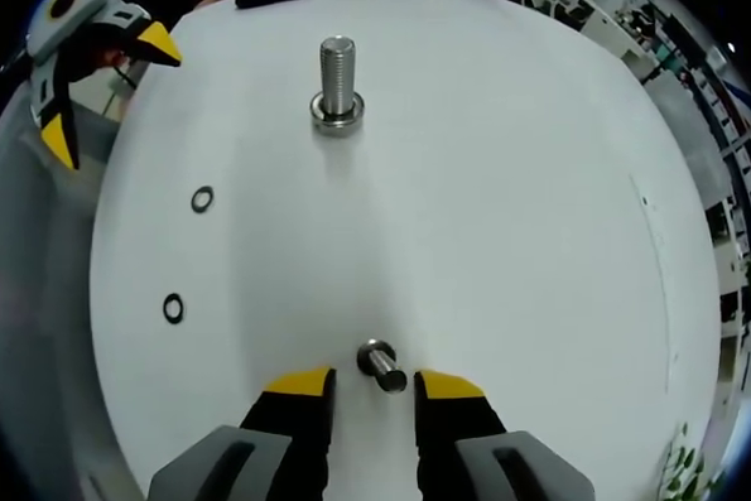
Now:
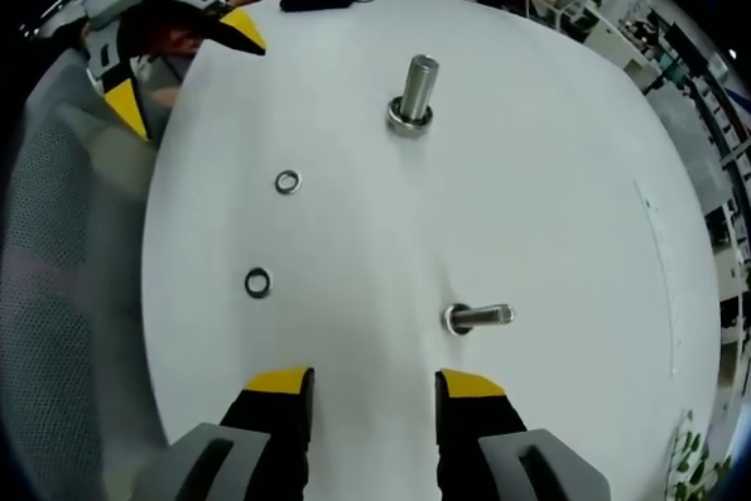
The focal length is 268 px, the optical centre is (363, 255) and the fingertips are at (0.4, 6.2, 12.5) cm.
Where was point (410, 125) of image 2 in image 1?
[339, 122]
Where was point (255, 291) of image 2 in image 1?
[173, 316]
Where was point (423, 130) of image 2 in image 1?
[354, 127]
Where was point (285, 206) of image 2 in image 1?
[202, 225]
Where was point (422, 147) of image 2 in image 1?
[353, 146]
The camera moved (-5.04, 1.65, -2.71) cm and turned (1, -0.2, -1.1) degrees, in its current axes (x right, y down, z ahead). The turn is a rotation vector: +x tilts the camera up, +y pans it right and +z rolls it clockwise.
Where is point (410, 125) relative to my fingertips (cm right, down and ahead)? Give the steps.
In image 1: (339, 122)
Lens distortion: too large to triangulate
Depth by eye ≈ 18.2 cm
Right of the camera ≈ 3.5 cm
Down from the camera ≈ -9.7 cm
Offset = (right, down, depth) − fingertips = (3.5, -9.7, 18.2) − (0.4, 6.2, 12.5) = (3.1, -15.9, 5.7) cm
Would closing now pinch that exact spot? no
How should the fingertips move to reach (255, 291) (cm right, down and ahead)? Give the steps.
In image 1: (173, 316)
Lens distortion: too large to triangulate
Depth by eye ≈ 15.8 cm
Right of the camera ≈ -6.8 cm
Down from the camera ≈ 2.3 cm
Offset = (right, down, depth) − fingertips = (-6.8, 2.3, 15.8) − (0.4, 6.2, 12.5) = (-7.2, -3.9, 3.3) cm
Would closing now pinch that exact spot? no
